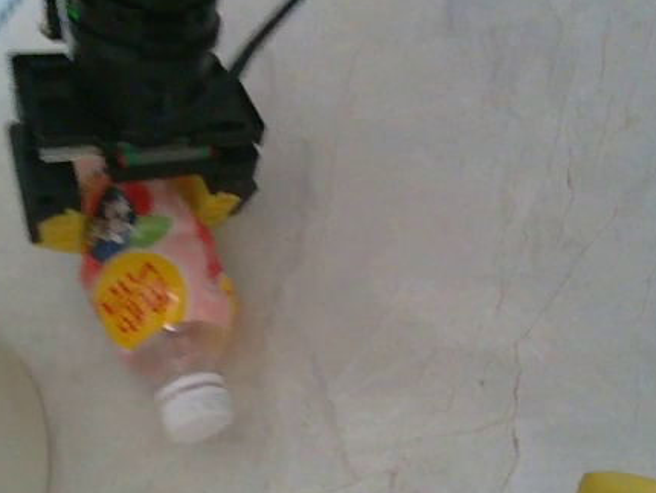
the spot at column 470, row 289 camera range	12 inches.
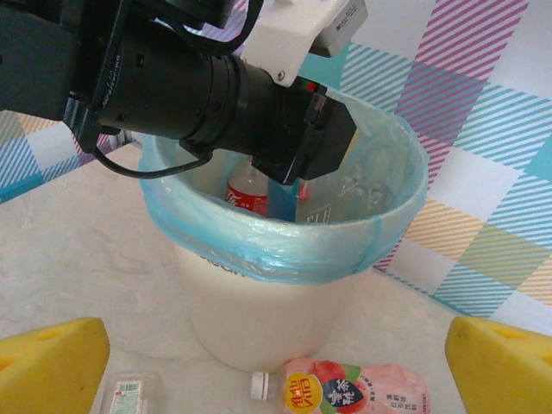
the spot at column 269, row 110 camera range	8 inches.
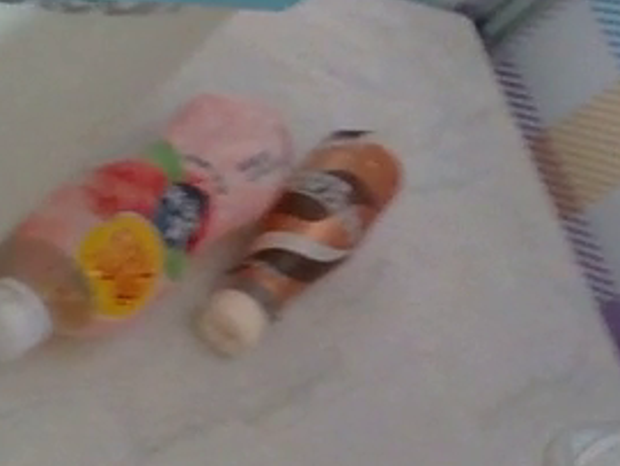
the spot at column 497, row 235 camera range	28 inches.
